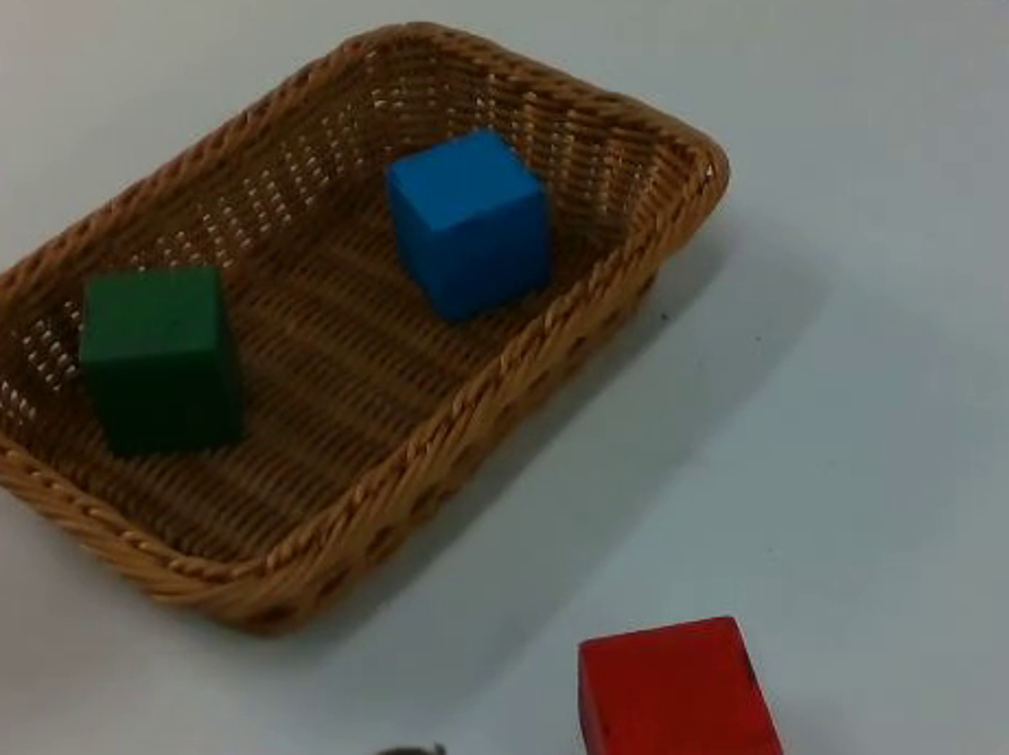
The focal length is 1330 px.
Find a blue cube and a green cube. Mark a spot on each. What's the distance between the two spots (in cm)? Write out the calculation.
Blue cube: pixel (469, 211), depth: about 52.3 cm
Green cube: pixel (158, 355), depth: about 47.8 cm
Offset across the image: about 12.6 cm
Depth offset = 52.3 - 47.8 = 4.5 cm
Straight-line distance = sqrt(offset across the image^2 + depth offset^2) = sqrt(12.6^2 + 4.5^2) = 13.4 cm
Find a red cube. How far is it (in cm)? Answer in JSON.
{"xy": [683, 747], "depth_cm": 37.9}
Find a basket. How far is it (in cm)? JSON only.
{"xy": [381, 403], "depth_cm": 52.8}
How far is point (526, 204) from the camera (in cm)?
52.9
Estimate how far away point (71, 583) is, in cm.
49.0
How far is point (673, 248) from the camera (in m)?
0.509
